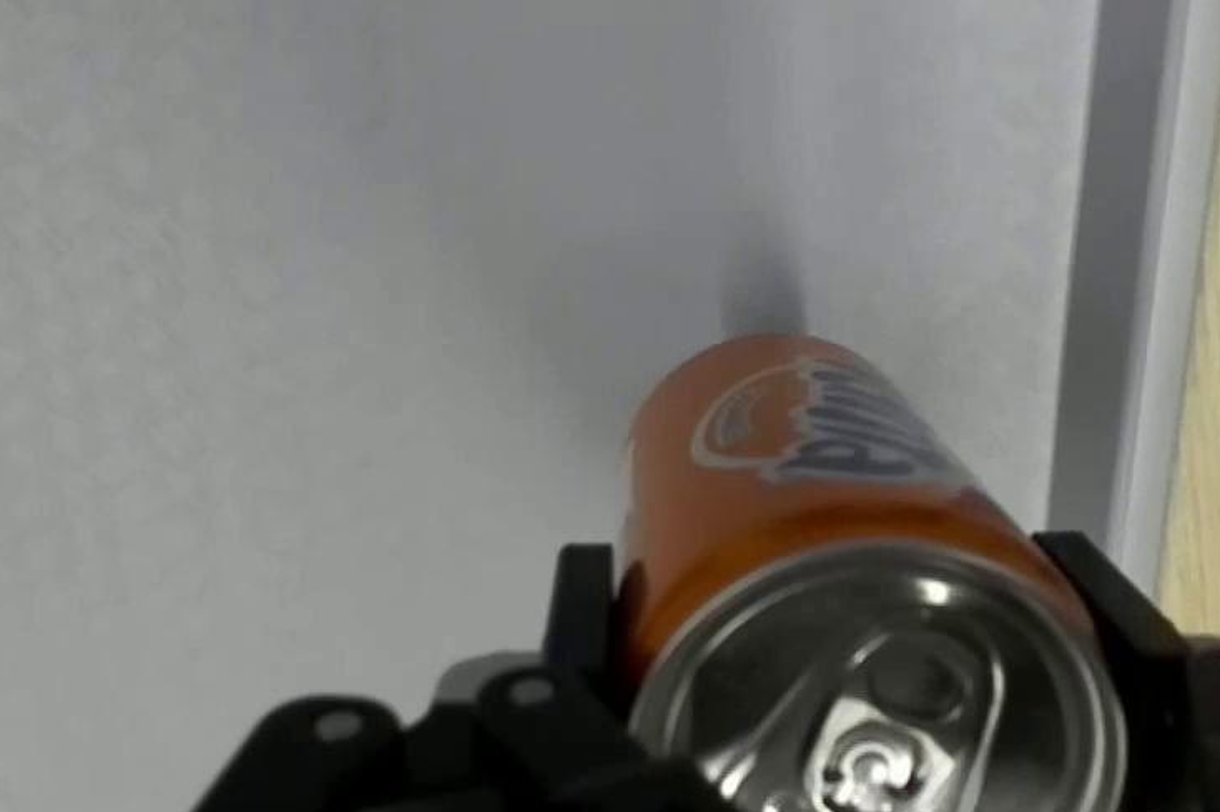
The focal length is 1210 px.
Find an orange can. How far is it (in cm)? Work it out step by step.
Location: (865, 670)
Endpoints: (620, 605), (1079, 605)
Apparent size = 1079 - 620 = 459 px
Physical size: about 5.2 cm
Distance from the camera = focal length * physical size / apparent size = 1210 * 5.2 / 459 = 13.7 cm
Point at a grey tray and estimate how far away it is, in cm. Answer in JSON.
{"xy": [230, 205], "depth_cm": 25.7}
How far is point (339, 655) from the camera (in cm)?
29.1
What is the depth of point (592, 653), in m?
0.14
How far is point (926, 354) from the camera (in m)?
0.26
